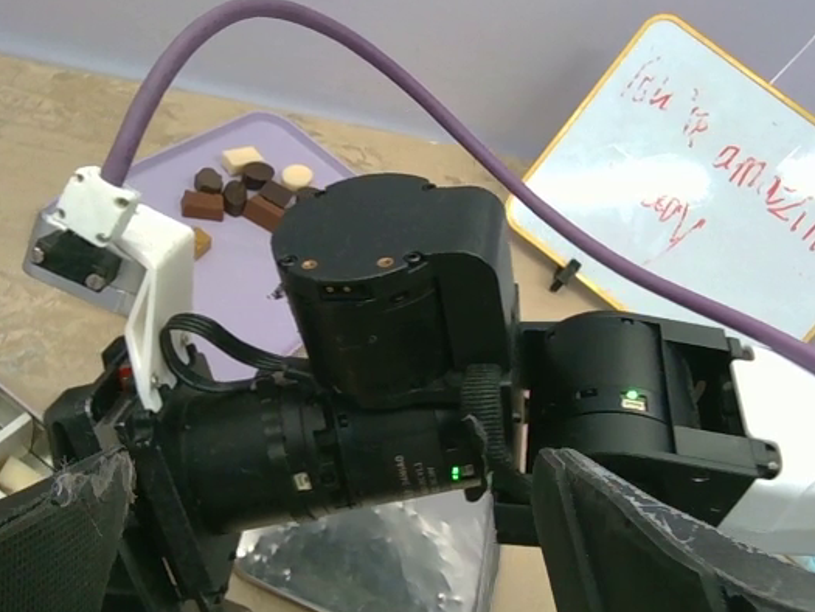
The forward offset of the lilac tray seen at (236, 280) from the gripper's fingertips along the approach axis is 34.0 cm.
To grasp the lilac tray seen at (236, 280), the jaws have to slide left.
